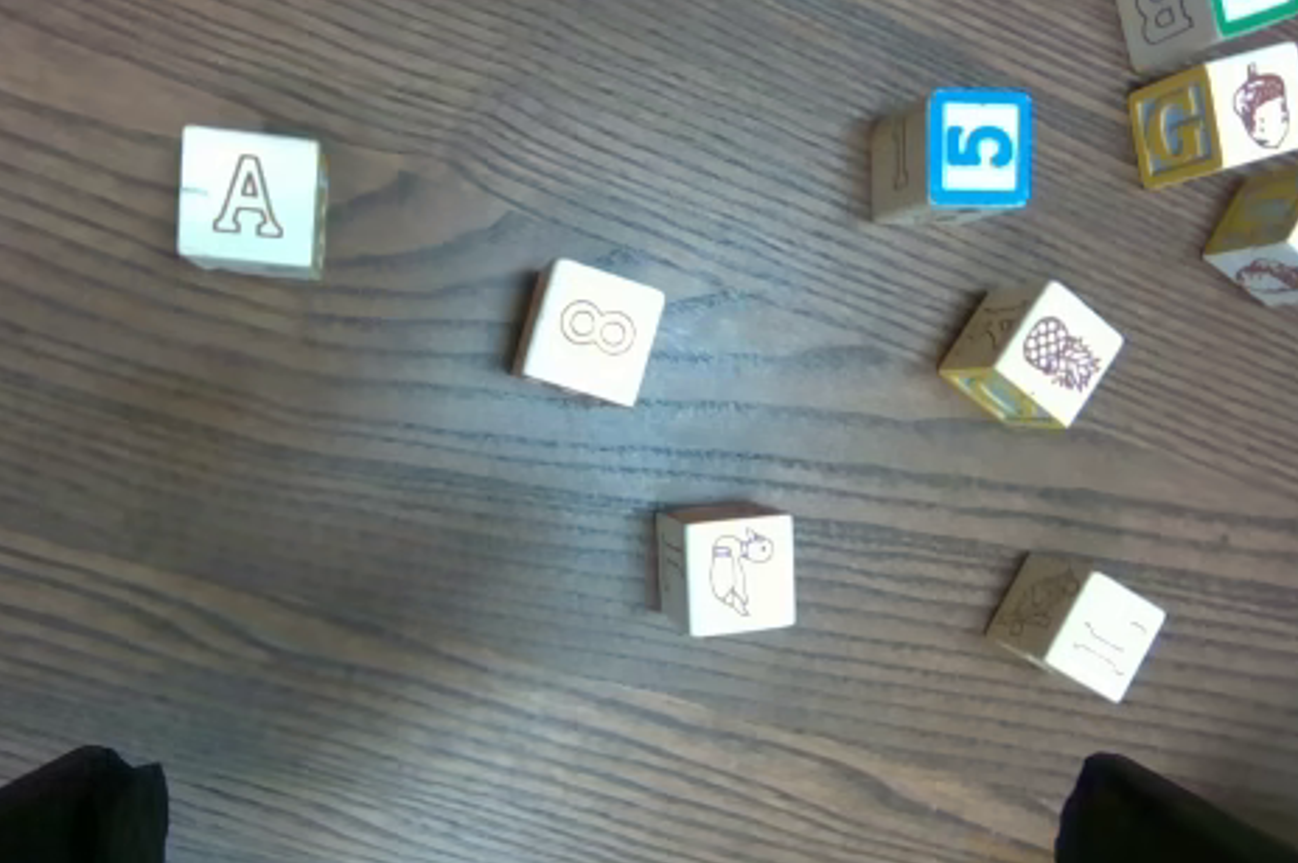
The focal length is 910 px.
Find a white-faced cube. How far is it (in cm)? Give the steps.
Location: (250, 175)
Edges: (182, 197), (324, 207)
Apparent size = √((324 - 182)² + (207 - 197)²) = 142 px
Real size ≈ 3.2 cm
Distance from the camera = focal length × real size / apparent size = 910 × 3.2 / 142 = 20.5 cm
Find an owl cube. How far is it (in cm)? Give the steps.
Location: (1035, 351)
Edges: (992, 414), (1075, 294)
Apparent size = √((1075 - 992)² + (414 - 294)²) = 146 px
Real size ≈ 4.1 cm
Distance from the camera = focal length × real size / apparent size = 910 × 4.1 / 146 = 25.6 cm
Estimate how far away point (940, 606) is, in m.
0.286
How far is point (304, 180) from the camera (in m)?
0.211
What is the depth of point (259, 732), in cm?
25.0
